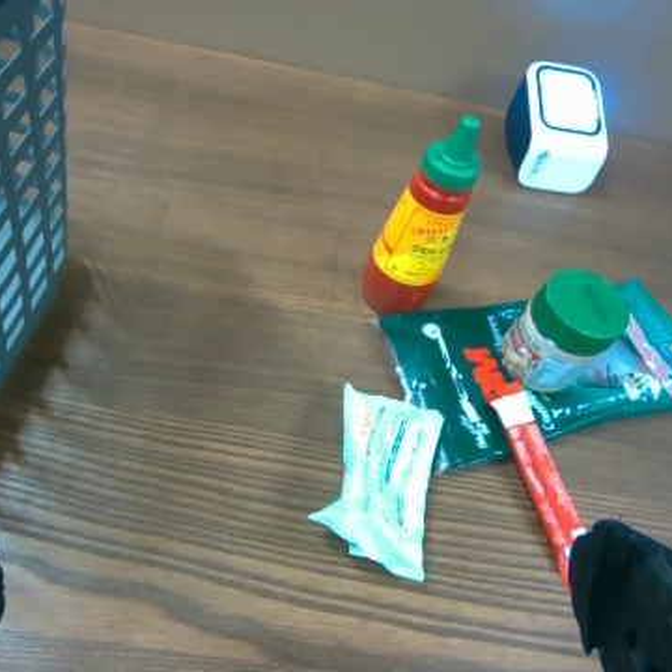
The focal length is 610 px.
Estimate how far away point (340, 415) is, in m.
0.464
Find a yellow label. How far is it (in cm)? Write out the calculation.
Location: (415, 241)
Edges: (385, 227), (446, 255)
Size in pixels = √((446 - 385)² + (255 - 227)²) = 67 px
Actual size ≈ 5.2 cm
Depth = focal length × actual size / size in pixels = 610 × 5.2 / 67 = 47.3 cm
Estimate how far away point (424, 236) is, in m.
0.458
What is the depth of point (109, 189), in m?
0.561
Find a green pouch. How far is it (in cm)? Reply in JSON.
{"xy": [652, 376], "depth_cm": 52.0}
